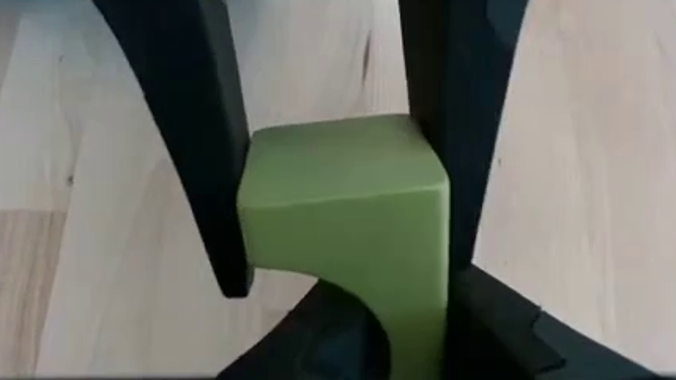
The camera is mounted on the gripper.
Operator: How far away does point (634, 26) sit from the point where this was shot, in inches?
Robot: It's roughly 10.0 inches from the lens.
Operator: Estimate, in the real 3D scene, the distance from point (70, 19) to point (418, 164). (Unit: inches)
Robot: About 10.2 inches, straight-line.
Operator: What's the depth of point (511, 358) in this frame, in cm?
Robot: Its depth is about 6.1 centimeters.
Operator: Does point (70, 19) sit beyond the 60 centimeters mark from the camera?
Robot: no
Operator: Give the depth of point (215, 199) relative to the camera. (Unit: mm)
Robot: I'd estimate 77 millimeters.
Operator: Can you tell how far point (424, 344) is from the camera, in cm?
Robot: Roughly 8.4 centimeters.
